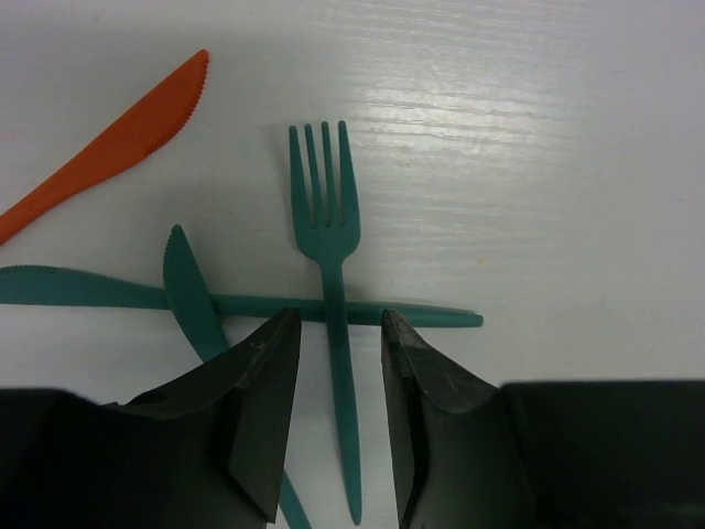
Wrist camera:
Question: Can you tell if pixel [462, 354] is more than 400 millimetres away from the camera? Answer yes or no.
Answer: no

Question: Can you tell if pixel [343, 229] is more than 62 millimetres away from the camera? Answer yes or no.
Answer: yes

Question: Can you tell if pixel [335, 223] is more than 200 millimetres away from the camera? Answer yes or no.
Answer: no

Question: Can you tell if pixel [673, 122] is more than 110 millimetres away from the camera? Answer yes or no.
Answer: yes

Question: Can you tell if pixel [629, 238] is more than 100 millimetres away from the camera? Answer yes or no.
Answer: yes

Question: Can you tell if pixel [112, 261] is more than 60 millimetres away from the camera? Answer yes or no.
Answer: yes

